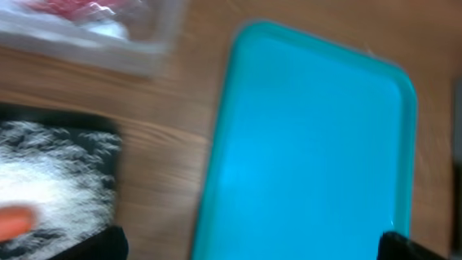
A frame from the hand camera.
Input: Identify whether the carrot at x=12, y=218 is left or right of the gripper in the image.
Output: Left.
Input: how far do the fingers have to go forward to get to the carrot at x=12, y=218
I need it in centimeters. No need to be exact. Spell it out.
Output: Twelve centimetres.
